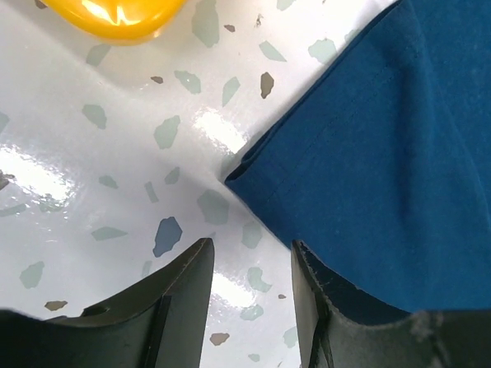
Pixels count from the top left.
Keeping the navy cloth located at <394, 168> where it is, which way must the yellow tray located at <121, 18> be moved to reach it, right or left? Answer: Right
Tell me whether the navy cloth located at <394, 168> needs to go down or up in the image to reach the yellow tray located at <121, 18>. Answer: Up
If the gripper picked up the navy cloth located at <394, 168>, would it bring it closer to the camera or farther from the camera to place it at the yellow tray located at <121, 18>? Answer: Closer
